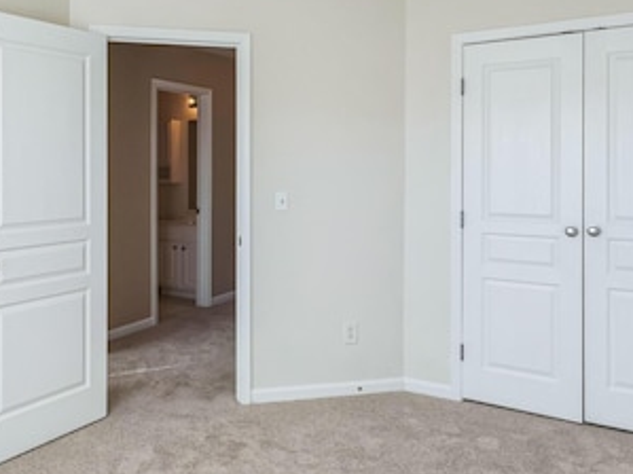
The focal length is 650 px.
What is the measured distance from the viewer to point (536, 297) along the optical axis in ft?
11.9

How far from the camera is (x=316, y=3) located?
3.59 metres

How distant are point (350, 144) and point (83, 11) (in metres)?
1.64

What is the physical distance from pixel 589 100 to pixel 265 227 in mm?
1800

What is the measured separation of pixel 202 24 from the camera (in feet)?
11.1

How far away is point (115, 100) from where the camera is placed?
4.78 metres

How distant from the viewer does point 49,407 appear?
10.1ft

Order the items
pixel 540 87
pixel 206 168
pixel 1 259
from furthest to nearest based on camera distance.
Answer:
pixel 206 168 → pixel 540 87 → pixel 1 259

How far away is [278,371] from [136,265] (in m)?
1.87

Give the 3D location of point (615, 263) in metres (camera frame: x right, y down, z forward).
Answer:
(1.46, 0.11, 3.42)

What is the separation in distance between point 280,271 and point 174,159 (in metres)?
3.49

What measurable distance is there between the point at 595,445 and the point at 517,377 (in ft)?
1.69

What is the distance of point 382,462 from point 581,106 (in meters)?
1.98

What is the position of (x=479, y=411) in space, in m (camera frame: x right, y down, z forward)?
(0.84, 0.90, 3.69)

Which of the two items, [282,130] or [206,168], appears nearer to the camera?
[282,130]

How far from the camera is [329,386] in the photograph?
3.86m

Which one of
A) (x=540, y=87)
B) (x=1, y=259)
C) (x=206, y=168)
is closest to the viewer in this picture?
(x=1, y=259)

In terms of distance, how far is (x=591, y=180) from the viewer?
341cm

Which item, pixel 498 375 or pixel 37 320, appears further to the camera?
pixel 498 375

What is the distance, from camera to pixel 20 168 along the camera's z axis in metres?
2.82

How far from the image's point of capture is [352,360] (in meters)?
3.90

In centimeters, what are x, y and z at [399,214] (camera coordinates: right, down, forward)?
(47, -15, 391)

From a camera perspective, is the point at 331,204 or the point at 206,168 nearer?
the point at 331,204
